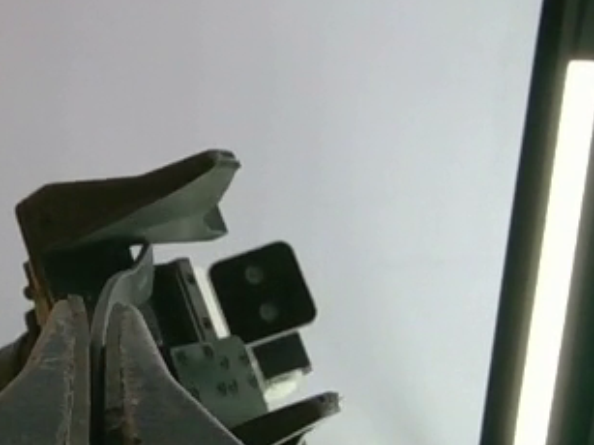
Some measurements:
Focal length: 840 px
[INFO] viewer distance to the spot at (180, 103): 0.803 meters.
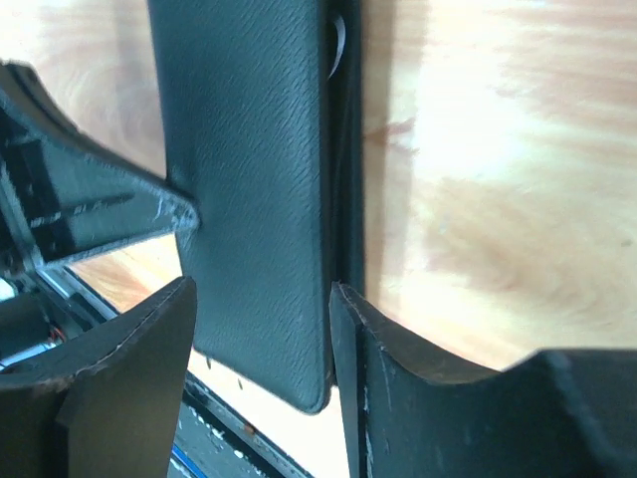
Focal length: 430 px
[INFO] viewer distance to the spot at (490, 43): 0.138 meters.
